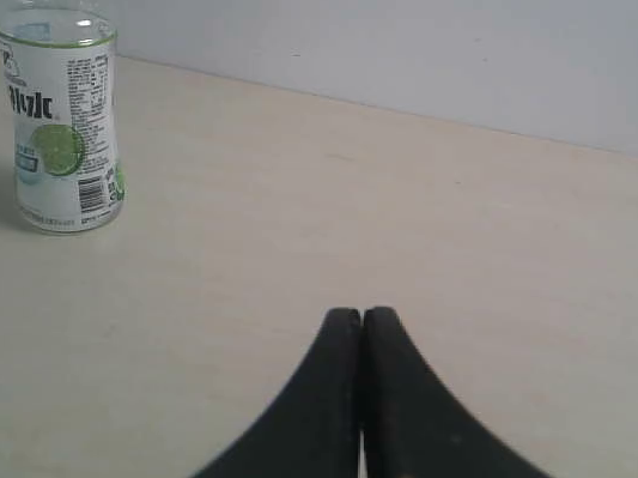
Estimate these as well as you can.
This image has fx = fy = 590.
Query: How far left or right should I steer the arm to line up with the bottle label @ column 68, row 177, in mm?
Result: 170 mm to the left
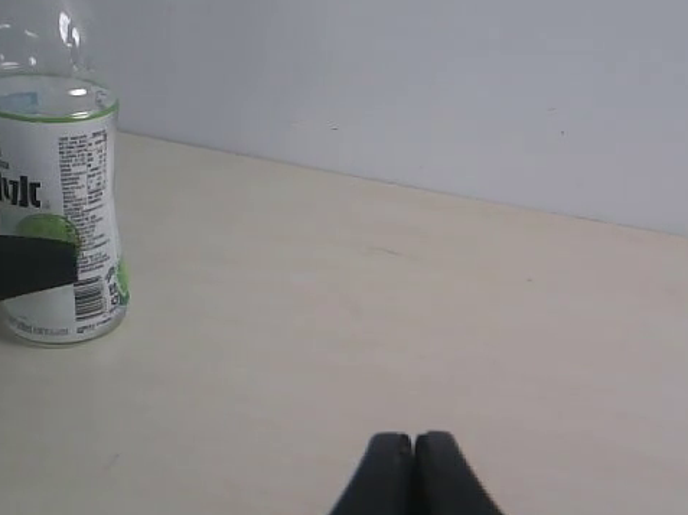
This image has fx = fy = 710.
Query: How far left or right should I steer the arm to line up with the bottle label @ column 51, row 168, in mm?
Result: 157 mm to the left
